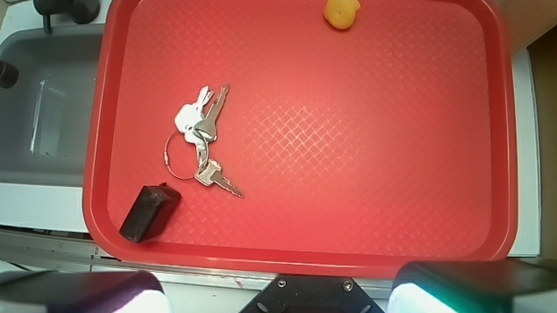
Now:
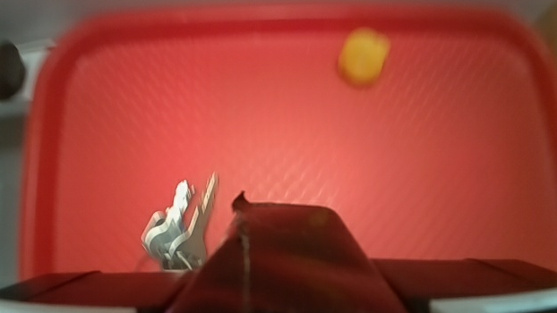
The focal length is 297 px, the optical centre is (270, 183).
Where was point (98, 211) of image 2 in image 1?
[146, 103]
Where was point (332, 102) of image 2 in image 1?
[317, 40]
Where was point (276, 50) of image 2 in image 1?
[281, 0]
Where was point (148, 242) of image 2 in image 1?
[177, 122]
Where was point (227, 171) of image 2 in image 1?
[236, 82]
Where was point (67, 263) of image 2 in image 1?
[122, 136]
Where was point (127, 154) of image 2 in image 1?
[169, 66]
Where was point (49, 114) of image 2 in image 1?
[117, 34]
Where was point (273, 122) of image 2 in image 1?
[273, 51]
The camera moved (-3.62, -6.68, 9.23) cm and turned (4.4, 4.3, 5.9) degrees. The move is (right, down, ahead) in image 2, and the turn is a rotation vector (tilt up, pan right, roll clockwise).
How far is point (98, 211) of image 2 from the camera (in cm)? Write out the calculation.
In image 1: (146, 103)
Lens distortion: small
Corrected for the turn = (146, 103) rotated by (-4.4, -4.3, -5.9) degrees = (115, 139)
Disparity in y = 139 - 211 = -72 px
Pixels from centre = 139 - 183 = -44 px
Depth = (focal length × move down - pixels from centre × move ahead) / disparity = (297 × (-6.68) - (-44) × 9.23) / (-72) = (-1983.96 - (-406.12)) / (-72) = -1577.84 / (-72) = 21.9 cm
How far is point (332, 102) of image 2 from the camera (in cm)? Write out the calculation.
In image 1: (317, 40)
Lens distortion: small
Corrected for the turn = (317, 40) rotated by (-4.4, -4.3, -5.9) degrees = (280, 65)
Disparity in x = 280 - 332 = -52 px
Pixels from centre = 280 - 270 = 10 px
Depth = (focal length × move right - pixels from centre × move ahead) / disparity = (297 × (-3.62) - 10 × 9.23) / (-52) = (-1075.14 - 92.3) / (-52) = -1167.44 / (-52) = 22.5 cm
